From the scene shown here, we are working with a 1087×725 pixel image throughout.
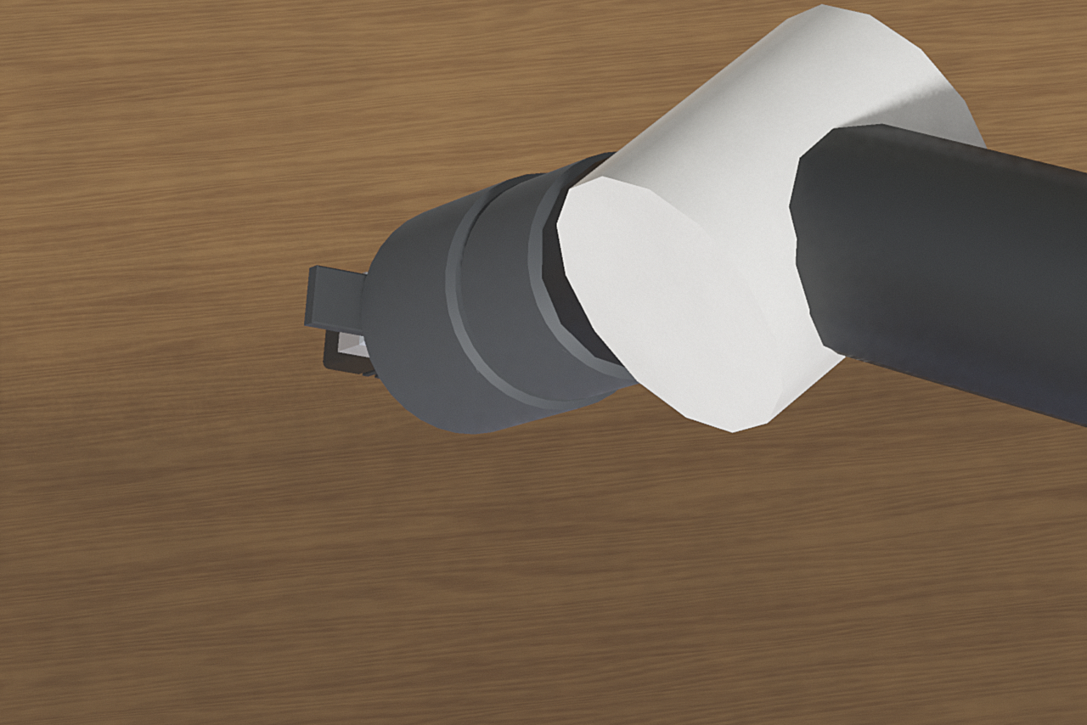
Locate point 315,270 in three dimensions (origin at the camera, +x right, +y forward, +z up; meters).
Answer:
(-0.061, 1.166, 0.025)

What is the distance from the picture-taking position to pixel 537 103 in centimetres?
273.4

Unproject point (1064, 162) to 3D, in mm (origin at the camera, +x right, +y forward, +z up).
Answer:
(323, 2709, 124)

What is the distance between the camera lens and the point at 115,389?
2582 millimetres

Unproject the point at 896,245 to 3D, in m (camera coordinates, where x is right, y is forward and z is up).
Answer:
(0.078, 0.971, 0.026)

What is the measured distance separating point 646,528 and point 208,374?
281 millimetres

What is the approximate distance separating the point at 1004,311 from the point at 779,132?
0.273ft

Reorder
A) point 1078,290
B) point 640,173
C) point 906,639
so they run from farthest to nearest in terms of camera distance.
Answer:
point 906,639, point 640,173, point 1078,290

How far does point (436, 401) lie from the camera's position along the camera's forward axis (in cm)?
115.3

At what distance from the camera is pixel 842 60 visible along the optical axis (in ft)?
3.343

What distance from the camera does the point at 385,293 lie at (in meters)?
1.154

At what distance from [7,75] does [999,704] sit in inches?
29.82

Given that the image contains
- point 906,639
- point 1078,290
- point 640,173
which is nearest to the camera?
point 1078,290

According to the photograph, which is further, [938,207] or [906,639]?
[906,639]

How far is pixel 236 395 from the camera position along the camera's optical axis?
2.581m

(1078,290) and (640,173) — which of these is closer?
(1078,290)

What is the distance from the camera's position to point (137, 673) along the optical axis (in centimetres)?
245.2

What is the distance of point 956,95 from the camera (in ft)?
3.349

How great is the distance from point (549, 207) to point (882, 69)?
4.27 inches

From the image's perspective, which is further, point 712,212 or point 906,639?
point 906,639

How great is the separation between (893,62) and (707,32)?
5.779 ft

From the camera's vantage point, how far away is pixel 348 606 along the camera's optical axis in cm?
248.4

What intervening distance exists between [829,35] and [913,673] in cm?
146.3
